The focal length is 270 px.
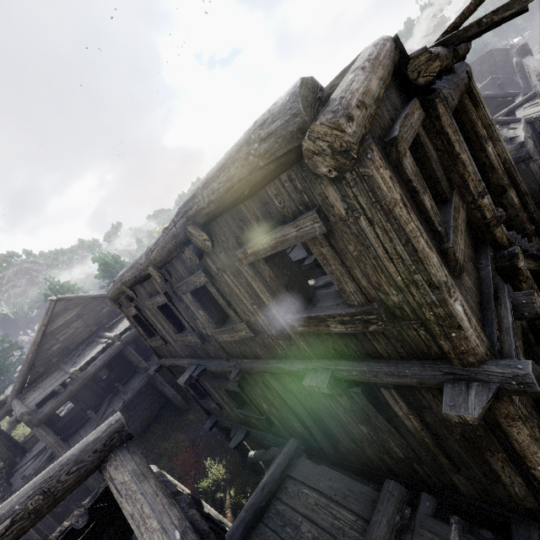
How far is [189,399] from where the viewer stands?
16.0 metres

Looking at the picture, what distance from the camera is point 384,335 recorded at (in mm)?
2990

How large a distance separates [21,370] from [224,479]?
37.7 feet

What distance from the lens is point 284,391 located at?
514cm

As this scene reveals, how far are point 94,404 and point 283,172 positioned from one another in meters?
17.6

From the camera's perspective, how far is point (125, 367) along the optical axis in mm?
16109

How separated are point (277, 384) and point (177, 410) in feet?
43.6

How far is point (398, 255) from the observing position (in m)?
2.30

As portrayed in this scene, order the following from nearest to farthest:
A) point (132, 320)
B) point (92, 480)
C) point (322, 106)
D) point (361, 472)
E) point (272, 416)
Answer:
point (322, 106) < point (361, 472) < point (272, 416) < point (132, 320) < point (92, 480)

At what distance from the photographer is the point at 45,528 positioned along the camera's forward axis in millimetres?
12328

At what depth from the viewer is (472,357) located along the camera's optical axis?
2506mm

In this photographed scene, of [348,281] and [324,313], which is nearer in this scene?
[348,281]

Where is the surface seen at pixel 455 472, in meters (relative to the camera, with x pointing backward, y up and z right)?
(-3.64, -2.72, 2.49)

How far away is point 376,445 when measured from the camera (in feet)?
14.5

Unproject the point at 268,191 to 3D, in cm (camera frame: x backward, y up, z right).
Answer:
(-273, 80, -1)

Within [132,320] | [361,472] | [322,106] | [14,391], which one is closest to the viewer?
[322,106]

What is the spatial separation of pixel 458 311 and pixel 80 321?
1853 centimetres

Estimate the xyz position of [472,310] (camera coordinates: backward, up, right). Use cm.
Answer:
(-277, -41, 207)

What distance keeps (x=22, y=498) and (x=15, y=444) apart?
2333cm

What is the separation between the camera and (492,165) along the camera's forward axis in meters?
5.09

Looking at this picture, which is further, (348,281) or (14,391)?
(14,391)

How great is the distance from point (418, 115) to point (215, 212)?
2.55m

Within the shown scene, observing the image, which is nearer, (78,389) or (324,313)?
(324,313)
